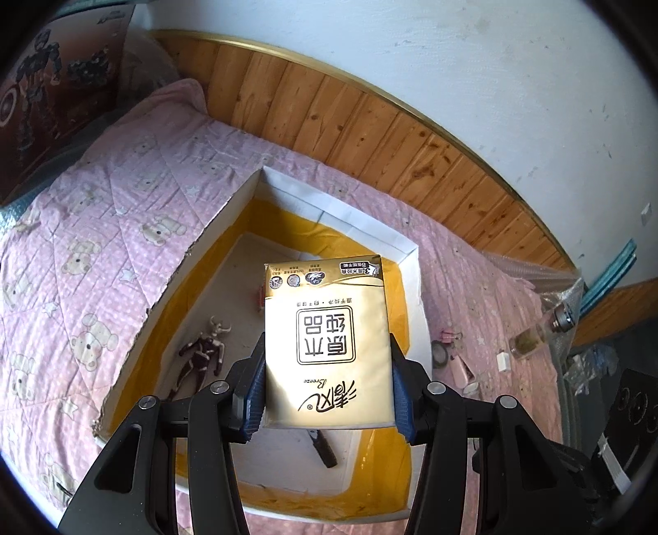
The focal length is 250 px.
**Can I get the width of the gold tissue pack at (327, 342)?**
Roughly 0.049 m.

